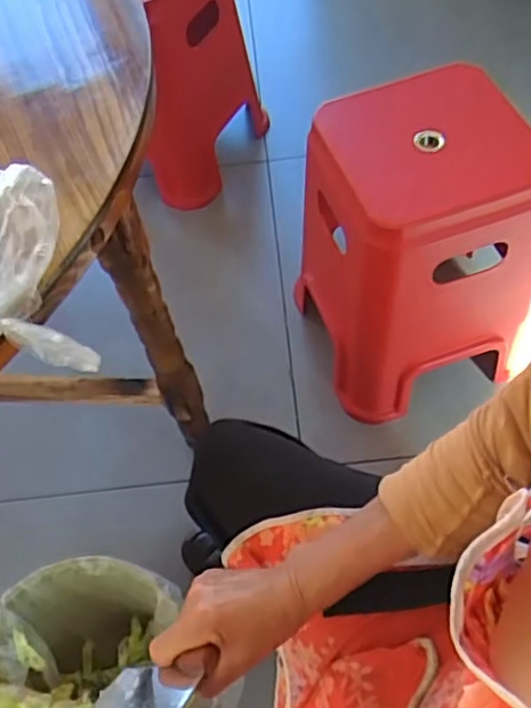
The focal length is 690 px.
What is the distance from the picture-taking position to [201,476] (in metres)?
0.752

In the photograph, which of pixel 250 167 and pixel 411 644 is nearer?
pixel 411 644

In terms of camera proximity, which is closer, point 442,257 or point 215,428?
point 215,428

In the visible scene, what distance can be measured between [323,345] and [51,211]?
0.856 meters

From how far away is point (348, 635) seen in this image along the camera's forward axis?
21.92 inches

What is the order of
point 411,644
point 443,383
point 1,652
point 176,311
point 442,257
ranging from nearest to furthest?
1. point 411,644
2. point 1,652
3. point 442,257
4. point 443,383
5. point 176,311

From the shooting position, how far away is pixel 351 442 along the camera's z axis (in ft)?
4.132

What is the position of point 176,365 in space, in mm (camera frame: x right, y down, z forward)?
(-131, 17, 1011)

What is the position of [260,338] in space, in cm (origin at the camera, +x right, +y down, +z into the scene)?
(-1.0, -3.5, 153.8)

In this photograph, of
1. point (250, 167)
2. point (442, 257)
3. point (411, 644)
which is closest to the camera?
point (411, 644)

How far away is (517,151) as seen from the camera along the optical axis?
92.9 cm

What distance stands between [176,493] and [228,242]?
0.627 metres

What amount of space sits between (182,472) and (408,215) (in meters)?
0.639

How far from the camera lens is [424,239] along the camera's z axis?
917mm

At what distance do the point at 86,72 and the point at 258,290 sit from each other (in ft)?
2.836

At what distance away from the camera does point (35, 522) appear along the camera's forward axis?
1.287 metres

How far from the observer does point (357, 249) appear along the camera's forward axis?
1.016 m

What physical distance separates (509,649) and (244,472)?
0.437 metres

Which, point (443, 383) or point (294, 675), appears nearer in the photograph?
point (294, 675)

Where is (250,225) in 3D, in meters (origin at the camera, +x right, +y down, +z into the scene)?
(-0.035, -0.308, 1.646)

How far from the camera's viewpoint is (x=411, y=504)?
493 millimetres

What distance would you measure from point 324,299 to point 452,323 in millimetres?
237

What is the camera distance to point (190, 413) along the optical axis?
1145 mm
